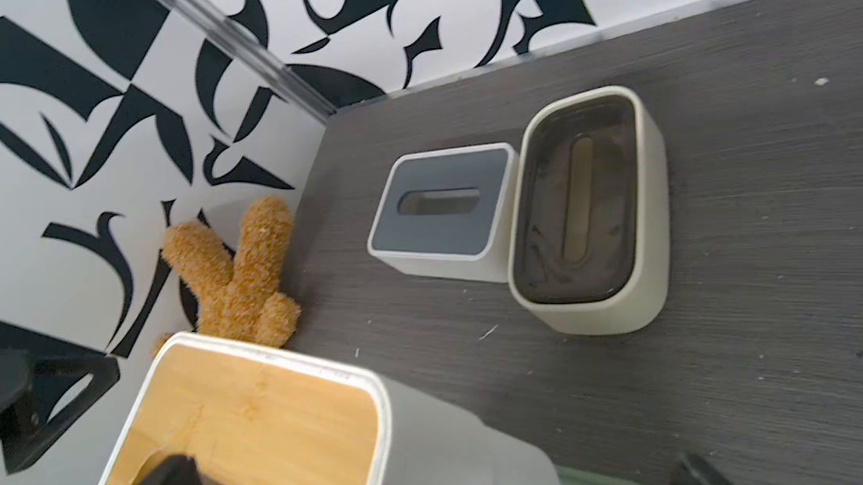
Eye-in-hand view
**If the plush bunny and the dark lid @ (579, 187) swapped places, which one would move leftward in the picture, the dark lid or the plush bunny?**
the dark lid

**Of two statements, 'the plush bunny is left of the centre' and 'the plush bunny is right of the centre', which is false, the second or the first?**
the second

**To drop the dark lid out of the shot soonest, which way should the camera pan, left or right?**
left

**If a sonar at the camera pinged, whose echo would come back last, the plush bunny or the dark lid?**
the plush bunny

